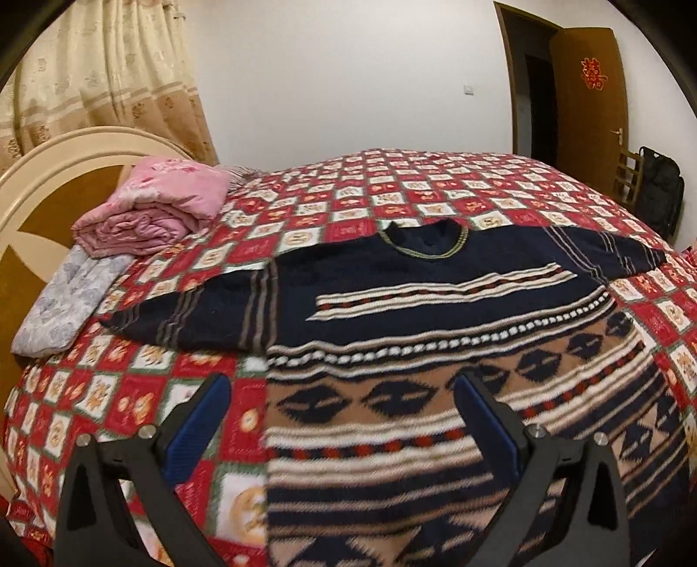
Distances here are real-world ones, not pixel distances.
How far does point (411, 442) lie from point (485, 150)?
2.437 m

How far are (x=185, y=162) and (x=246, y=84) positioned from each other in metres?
1.218

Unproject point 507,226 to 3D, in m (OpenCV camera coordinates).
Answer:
(0.305, -0.131, 0.407)

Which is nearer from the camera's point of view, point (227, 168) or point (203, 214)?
point (203, 214)

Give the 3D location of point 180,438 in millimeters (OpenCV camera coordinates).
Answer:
(-52, 45, 66)

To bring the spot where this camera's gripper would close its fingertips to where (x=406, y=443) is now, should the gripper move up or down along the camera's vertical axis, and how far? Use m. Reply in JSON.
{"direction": "down", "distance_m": 0.074}

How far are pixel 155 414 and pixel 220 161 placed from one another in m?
1.987

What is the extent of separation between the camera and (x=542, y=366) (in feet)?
0.661

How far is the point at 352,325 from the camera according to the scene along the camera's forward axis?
284 millimetres

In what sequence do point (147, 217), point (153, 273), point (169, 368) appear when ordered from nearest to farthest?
point (169, 368) → point (153, 273) → point (147, 217)

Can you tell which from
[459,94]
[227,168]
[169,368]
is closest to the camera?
[169,368]

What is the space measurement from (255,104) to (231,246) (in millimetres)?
1721

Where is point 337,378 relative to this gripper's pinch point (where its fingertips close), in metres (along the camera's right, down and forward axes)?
(-0.003, 0.037, 0.097)

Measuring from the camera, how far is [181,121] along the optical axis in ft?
3.482

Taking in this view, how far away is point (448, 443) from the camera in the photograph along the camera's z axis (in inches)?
6.55

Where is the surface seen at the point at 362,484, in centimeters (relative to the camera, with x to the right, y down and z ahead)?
(1.5, 13.0, 15.3)

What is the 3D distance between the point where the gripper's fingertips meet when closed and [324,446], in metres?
0.092

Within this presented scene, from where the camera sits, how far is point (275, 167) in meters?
1.859

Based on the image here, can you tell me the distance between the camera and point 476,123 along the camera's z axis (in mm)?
1666

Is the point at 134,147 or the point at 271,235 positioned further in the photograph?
the point at 134,147

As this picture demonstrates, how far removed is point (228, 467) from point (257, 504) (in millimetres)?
44

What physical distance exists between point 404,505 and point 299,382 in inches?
5.45

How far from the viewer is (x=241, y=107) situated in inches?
59.91

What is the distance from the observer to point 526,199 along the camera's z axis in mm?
542

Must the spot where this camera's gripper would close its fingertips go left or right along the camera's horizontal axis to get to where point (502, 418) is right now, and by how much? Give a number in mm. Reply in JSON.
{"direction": "right", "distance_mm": 56}

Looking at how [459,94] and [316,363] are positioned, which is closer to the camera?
[316,363]

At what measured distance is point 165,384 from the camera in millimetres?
255
